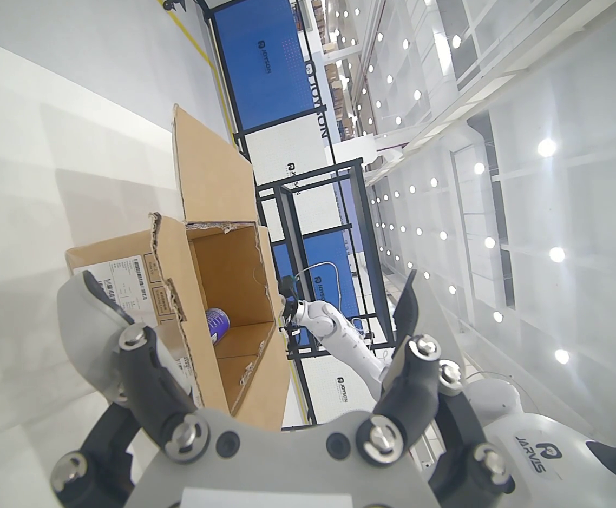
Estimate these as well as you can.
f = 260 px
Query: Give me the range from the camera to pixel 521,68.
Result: The depth is 374.1 centimeters.
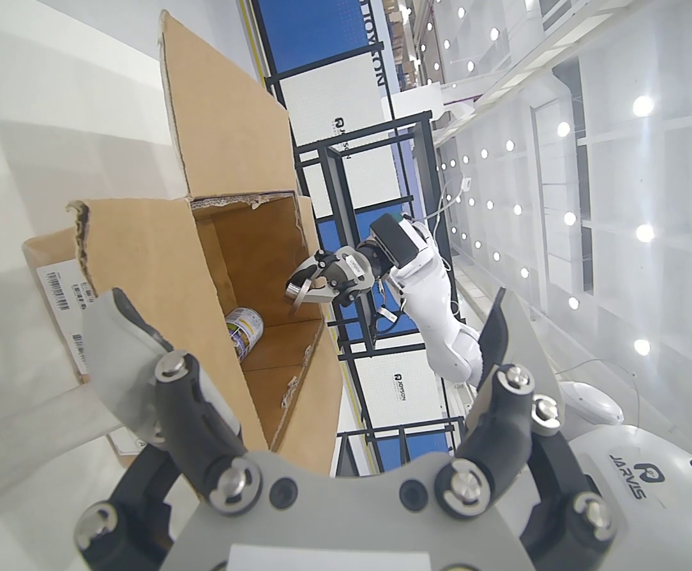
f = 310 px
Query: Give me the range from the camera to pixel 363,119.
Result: The depth is 287.3 centimeters.
